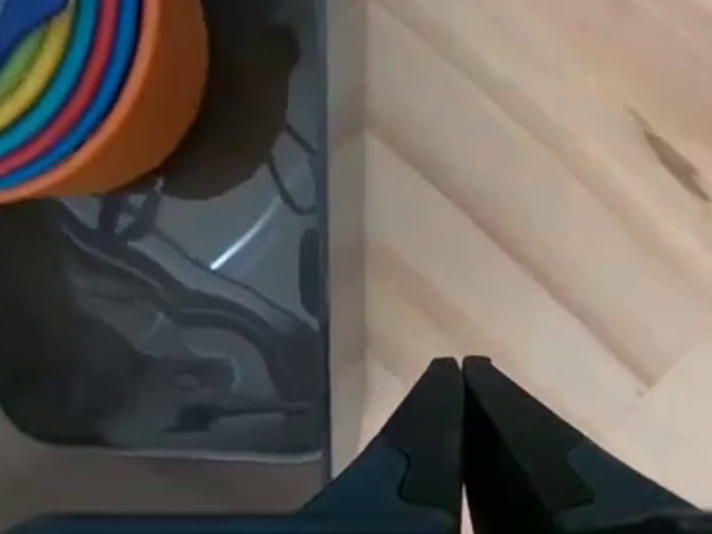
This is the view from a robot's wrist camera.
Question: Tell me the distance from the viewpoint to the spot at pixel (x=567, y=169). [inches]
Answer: Maybe 7.0 in.

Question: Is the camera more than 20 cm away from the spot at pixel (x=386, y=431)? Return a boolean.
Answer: false

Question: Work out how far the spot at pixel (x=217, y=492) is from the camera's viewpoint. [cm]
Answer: It's about 20.6 cm away.

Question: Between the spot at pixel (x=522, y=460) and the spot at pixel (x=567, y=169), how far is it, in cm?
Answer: approx 12.8 cm

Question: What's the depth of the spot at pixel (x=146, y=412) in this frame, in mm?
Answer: Approximately 207 mm.

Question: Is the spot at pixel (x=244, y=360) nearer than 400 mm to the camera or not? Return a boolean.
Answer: true

